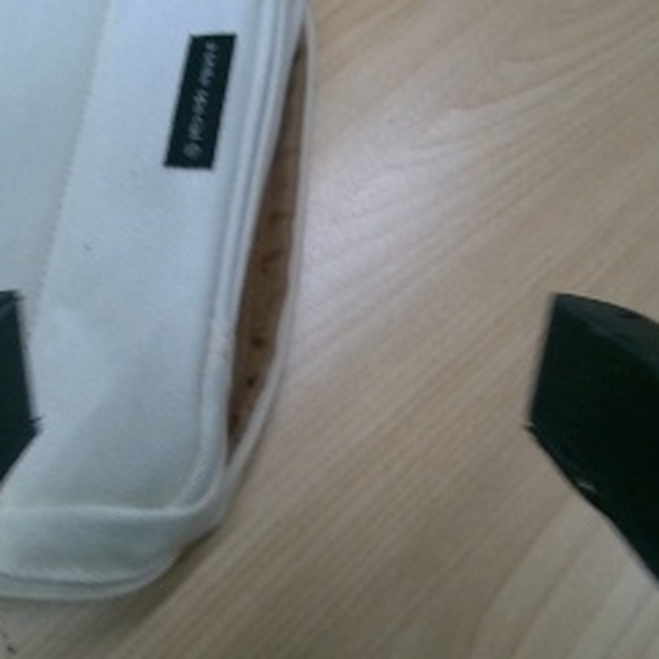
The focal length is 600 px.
the small black label, width Answer: I'd put it at 1.5 cm.
